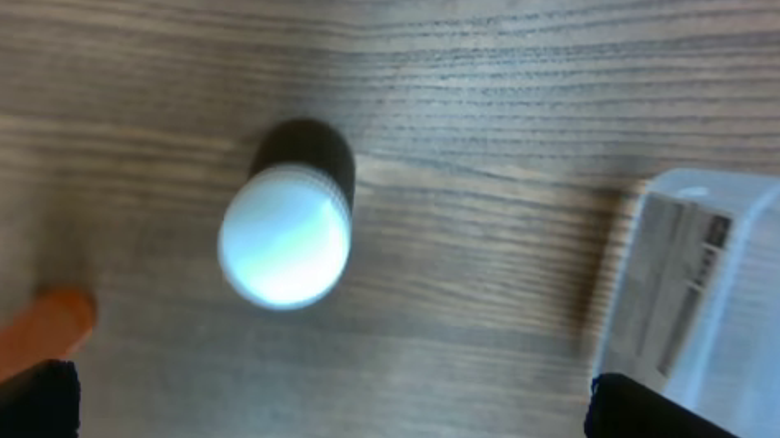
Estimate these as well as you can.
Please tell me how far I should go up or down in the tool frame to center on the white cap seen at column 287, row 219. (in cm) Reply in plain English.
The vertical component of the white cap seen at column 287, row 219's offset from the gripper axis, in the wrist image, is 1.4 centimetres up.
Hey, is the container seen at column 729, row 330 within 30 centimetres of your fingertips right now?
Yes.
How much approach distance remains between the fingertips and the white cap seen at column 287, row 219 in cm? Reply in plain English.
The remaining forward travel before the fingers are even with the white cap seen at column 287, row 219 is 3.9 centimetres.
